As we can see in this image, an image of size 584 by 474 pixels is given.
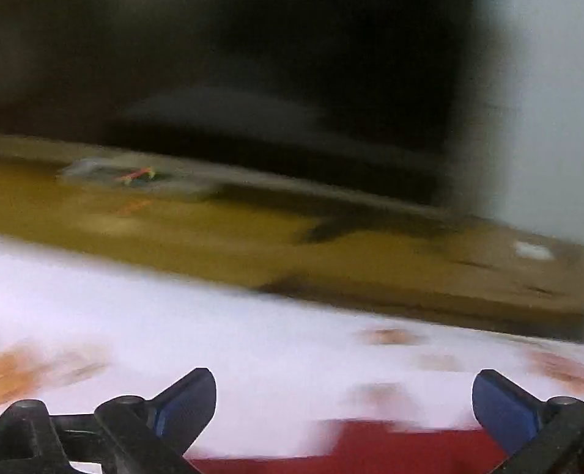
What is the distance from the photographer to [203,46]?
711 mm

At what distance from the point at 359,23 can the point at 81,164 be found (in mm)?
553

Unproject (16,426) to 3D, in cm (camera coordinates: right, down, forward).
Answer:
(-6.2, 3.9, 8.1)

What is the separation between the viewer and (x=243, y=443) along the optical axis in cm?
20.8

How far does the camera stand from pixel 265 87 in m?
0.729

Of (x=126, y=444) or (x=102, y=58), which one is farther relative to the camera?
(x=102, y=58)

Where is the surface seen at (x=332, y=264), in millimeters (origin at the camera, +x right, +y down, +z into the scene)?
(59, 39, 661)

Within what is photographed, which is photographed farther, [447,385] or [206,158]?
[206,158]

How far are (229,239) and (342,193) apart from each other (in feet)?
0.721

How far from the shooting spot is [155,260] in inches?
24.10

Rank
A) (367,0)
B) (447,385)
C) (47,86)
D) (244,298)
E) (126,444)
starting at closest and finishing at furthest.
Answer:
(126,444) < (447,385) < (244,298) < (367,0) < (47,86)

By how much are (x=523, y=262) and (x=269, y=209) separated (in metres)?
0.484

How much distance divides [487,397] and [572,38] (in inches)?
43.24

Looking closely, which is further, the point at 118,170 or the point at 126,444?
the point at 118,170

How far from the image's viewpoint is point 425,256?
0.734 m

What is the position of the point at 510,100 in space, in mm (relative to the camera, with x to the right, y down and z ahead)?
(497, -327, 948)

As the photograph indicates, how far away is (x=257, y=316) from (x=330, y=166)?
0.489 meters

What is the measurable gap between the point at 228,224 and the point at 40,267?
1.415 ft

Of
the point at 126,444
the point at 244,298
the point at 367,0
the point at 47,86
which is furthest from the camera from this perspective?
the point at 47,86

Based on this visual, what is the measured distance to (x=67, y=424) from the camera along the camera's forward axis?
9.0cm

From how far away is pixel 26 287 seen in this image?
0.954 ft

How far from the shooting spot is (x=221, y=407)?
0.230 m

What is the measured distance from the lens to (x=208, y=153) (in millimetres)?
778
